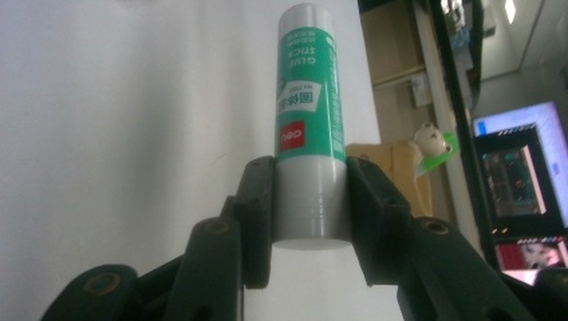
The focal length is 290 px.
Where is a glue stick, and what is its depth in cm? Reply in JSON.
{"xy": [312, 226], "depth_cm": 7.1}
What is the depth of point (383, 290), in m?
0.362
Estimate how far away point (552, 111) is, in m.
2.961
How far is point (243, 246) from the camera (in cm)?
6.6
